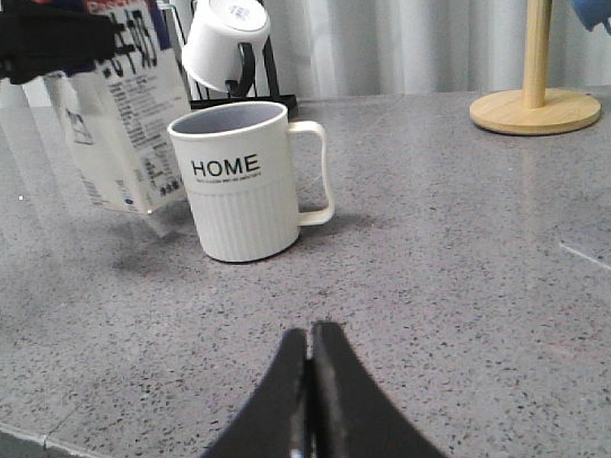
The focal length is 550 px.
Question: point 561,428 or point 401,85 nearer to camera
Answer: point 561,428

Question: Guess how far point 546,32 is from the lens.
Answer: roughly 54.1 centimetres

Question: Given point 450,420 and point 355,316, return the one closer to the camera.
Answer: point 450,420

